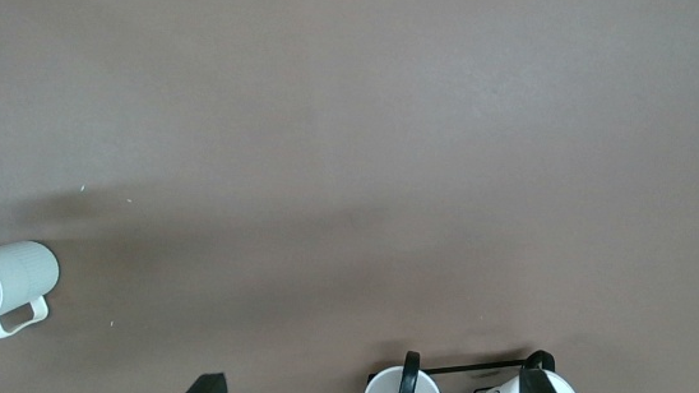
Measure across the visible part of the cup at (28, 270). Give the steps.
Physical size ≈ 11.2 cm
Edges: (28, 241), (28, 326)
Apparent size = 326 − 241 = 85 px
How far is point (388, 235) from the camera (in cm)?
62.5
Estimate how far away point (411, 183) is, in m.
0.62
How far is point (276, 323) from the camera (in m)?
0.65
